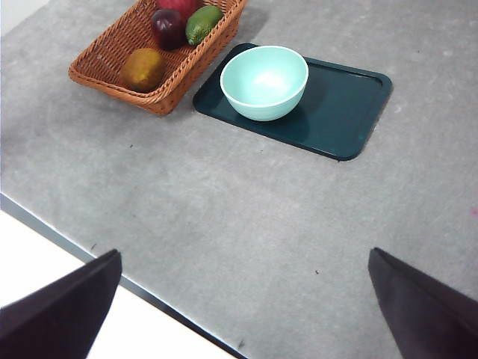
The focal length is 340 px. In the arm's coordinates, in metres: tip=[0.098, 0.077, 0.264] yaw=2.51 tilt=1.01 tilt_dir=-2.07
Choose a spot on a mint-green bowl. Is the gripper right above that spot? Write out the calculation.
Mint-green bowl: pixel (264, 80)
Spot straight below the gripper: below the picture
Error right in the picture: about -0.016 m
Error up in the picture: about 0.369 m
Picture right, in the arm's axes = (cos(yaw), sin(yaw)) = (cos(2.51), sin(2.51)) = (-0.807, 0.590)
Picture up, in the arm's axes = (-sin(yaw), cos(yaw)) = (-0.590, -0.807)
Move = error right * picture right + error up * picture up = -0.016 * (-0.807, 0.590) + 0.369 * (-0.590, -0.807) = (-0.205, -0.307) m
New position = tip + move = (0.098, 0.077) + (-0.205, -0.307) = (-0.107, -0.230) m
Distance to move = sqrt((-0.205)^2 + (-0.307)^2) = 0.369 m
Lined up (within 0.02 m)? 0.369 >= 0.02, so no
